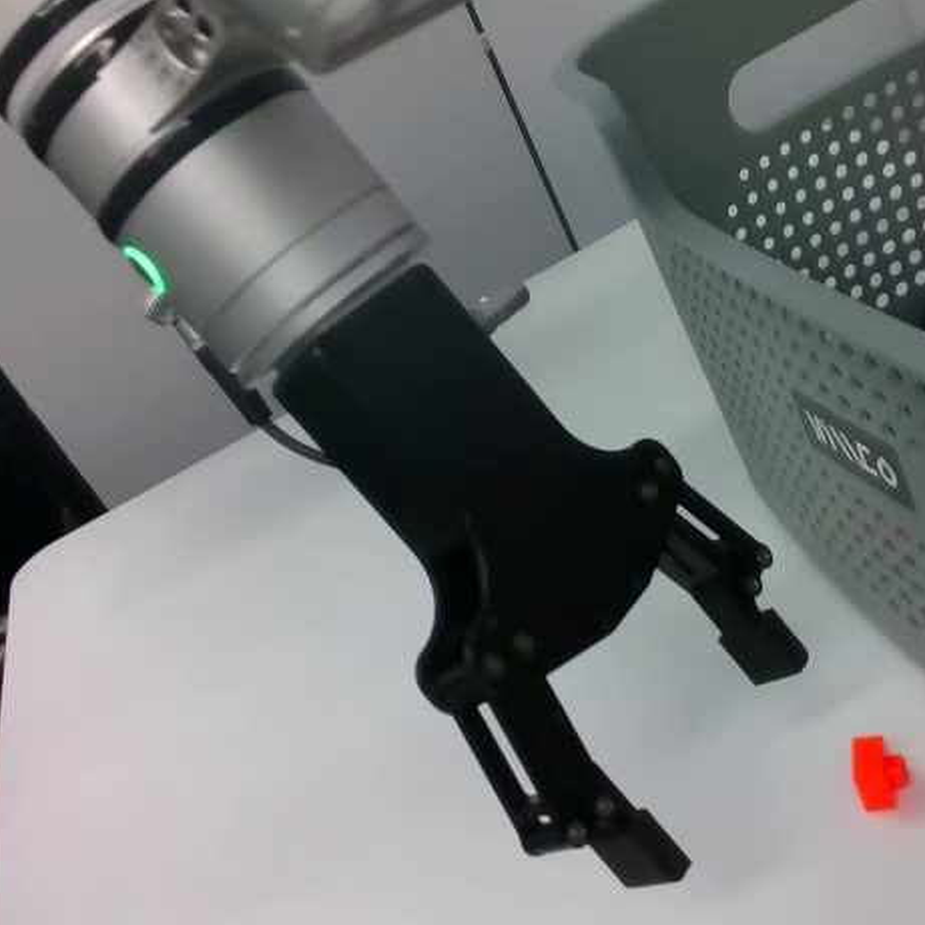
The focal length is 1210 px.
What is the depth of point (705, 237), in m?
0.349
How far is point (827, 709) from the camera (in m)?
0.403
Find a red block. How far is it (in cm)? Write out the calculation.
Location: (877, 771)
Opposite edges: (876, 735), (885, 810)
Apparent size = √((885 - 876)² + (810 - 735)²) = 76 px
Actual size ≈ 2.2 cm
Distance = focal length · actual size / apparent size = 1210 · 2.2 / 76 = 35.0 cm
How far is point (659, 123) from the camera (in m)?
0.455
